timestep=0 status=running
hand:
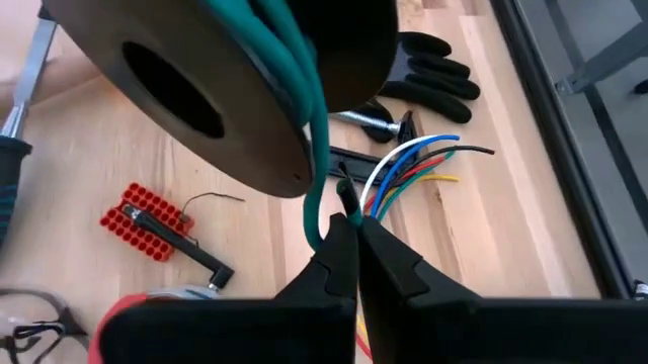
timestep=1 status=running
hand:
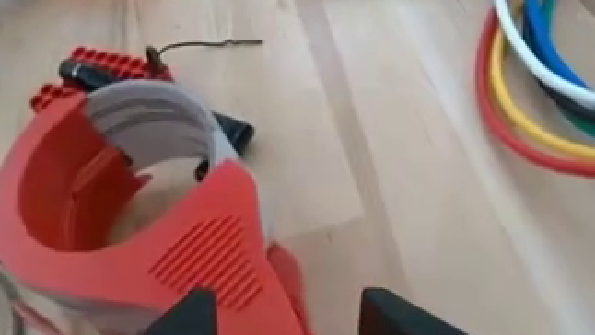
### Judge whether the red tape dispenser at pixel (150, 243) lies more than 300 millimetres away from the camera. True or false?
False

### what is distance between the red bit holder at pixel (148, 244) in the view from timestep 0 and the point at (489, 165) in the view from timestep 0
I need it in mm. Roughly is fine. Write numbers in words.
Three hundred fifty millimetres

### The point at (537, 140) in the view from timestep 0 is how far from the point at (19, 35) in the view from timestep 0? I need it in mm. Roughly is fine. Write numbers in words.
Five hundred seventy-eight millimetres

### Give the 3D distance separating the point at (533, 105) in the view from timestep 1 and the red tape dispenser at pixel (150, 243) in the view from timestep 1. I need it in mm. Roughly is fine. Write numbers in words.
One hundred sixty-two millimetres

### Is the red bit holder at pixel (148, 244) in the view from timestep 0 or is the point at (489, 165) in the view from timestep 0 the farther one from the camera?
The point at (489, 165) in the view from timestep 0

